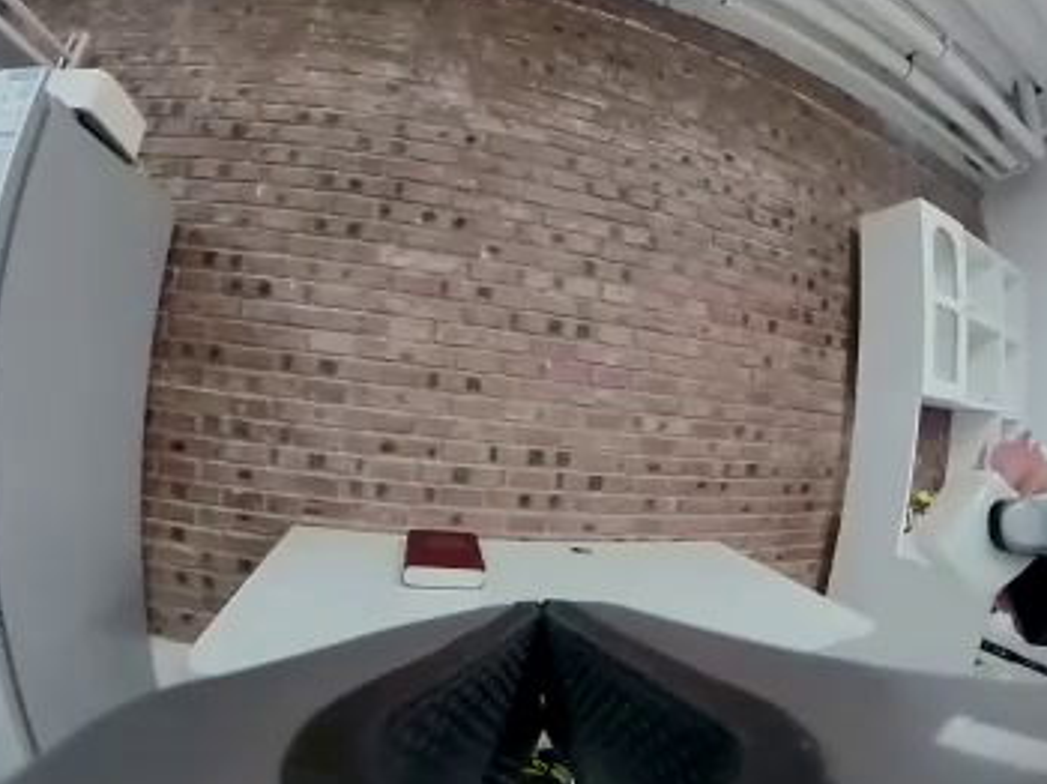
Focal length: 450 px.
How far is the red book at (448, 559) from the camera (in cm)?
91.2
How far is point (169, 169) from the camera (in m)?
0.915
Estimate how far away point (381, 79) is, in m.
1.072
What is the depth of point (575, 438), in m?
1.225
